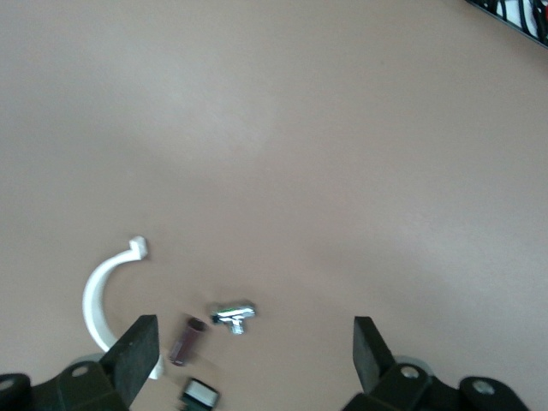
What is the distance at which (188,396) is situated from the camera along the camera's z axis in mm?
455

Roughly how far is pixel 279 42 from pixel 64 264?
0.44 meters

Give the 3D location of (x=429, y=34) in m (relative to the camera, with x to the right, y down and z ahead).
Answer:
(0.196, -0.224, 0.423)

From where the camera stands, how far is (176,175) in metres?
0.46

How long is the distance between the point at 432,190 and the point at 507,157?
0.336 feet

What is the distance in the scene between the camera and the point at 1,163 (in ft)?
1.57

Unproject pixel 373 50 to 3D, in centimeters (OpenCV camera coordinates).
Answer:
(12.6, -20.7, 42.9)

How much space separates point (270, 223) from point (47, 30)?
41.1cm

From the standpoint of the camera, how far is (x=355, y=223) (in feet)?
1.47

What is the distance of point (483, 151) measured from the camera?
42.8 cm

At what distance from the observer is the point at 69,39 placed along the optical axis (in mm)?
459

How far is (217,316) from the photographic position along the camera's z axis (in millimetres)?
453

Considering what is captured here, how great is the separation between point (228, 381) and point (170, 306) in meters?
0.14

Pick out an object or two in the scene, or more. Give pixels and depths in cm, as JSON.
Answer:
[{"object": "white curved clip", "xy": [92, 300], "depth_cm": 46.8}]

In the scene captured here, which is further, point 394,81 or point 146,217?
point 146,217

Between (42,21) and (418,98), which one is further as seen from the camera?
(42,21)

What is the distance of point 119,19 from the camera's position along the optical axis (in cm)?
45.1
